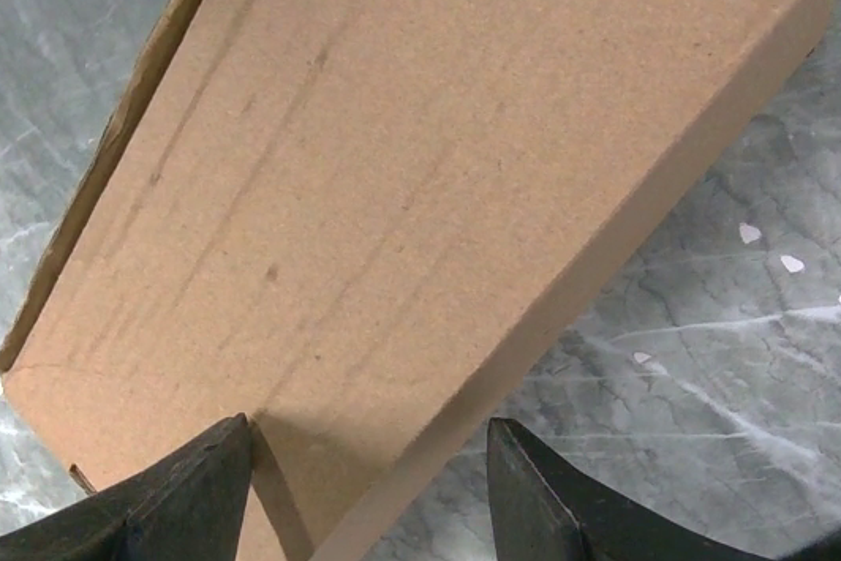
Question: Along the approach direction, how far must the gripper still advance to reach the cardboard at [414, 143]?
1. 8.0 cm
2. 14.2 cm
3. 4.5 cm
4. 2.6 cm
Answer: 4

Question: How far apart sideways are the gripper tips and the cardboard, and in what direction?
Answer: 0.9 cm to the right.

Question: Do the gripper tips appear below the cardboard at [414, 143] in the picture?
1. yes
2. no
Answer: 1

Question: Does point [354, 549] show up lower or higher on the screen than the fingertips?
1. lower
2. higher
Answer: 1

